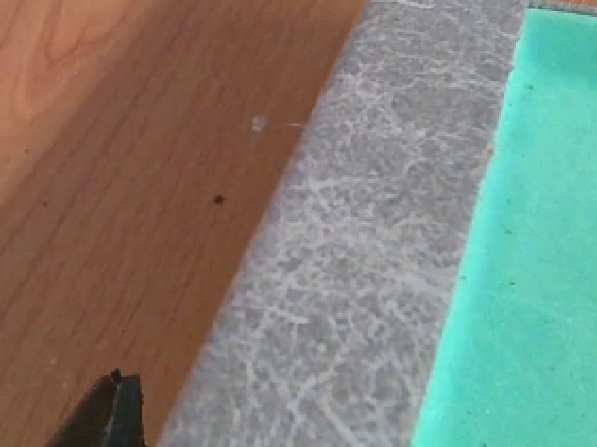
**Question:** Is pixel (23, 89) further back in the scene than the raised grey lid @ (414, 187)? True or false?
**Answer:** true

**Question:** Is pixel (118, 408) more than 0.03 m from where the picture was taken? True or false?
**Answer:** true

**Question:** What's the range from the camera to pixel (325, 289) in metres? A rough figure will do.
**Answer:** 0.06

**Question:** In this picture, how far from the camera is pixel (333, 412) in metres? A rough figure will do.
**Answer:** 0.06

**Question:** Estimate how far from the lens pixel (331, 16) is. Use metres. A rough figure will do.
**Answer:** 0.21

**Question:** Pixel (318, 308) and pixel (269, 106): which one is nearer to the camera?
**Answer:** pixel (318, 308)

